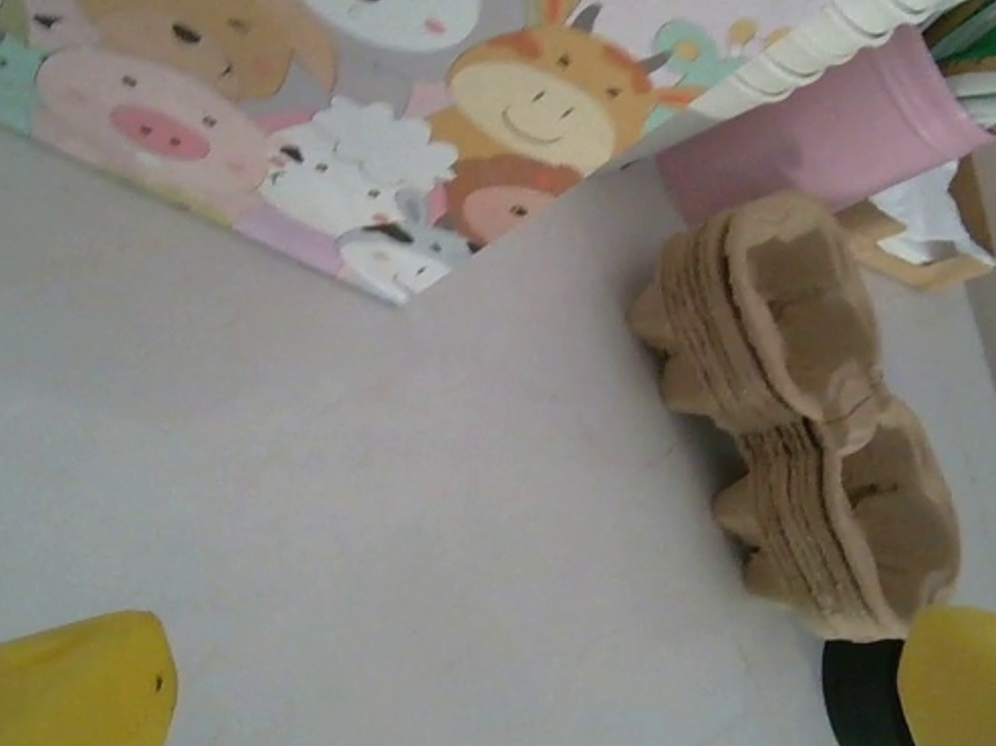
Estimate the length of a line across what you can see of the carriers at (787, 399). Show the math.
Physical size ~ 20.2 cm
Edges: (712, 220), (888, 638)
Size in pixels = sqrt((888 - 712)**2 + (638 - 220)**2) = 454 px
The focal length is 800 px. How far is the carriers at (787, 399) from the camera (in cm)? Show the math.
Distance = focal length * physical size / size in pixels = 800 * 20.2 / 454 = 35.6 cm
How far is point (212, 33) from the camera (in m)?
0.204
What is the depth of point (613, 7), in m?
0.183
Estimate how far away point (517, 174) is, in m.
0.244
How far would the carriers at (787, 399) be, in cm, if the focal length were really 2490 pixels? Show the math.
Distance = focal length * physical size / size in pixels = 2490 * 20.2 / 454 = 110.8 cm
